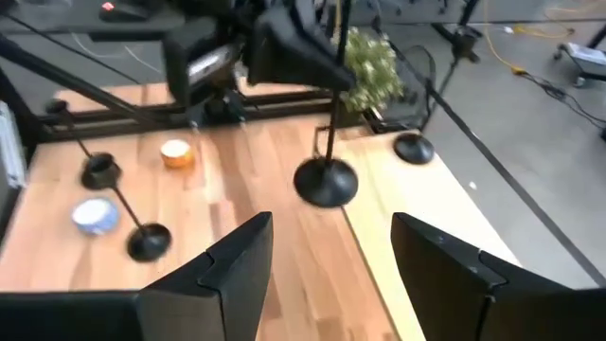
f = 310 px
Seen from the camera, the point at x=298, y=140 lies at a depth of 71.9 cm.
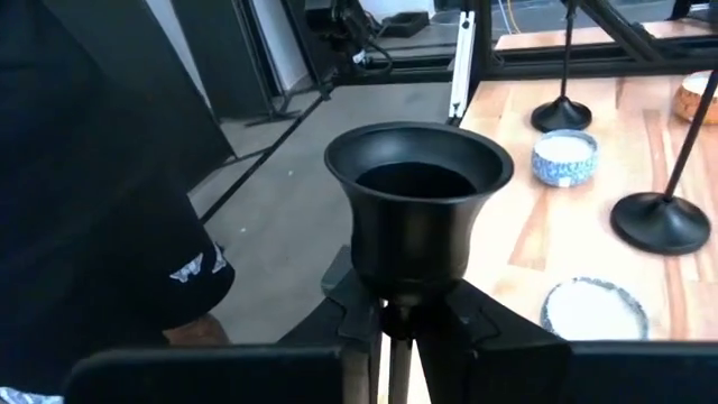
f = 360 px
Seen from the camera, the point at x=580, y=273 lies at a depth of 30.1 cm.
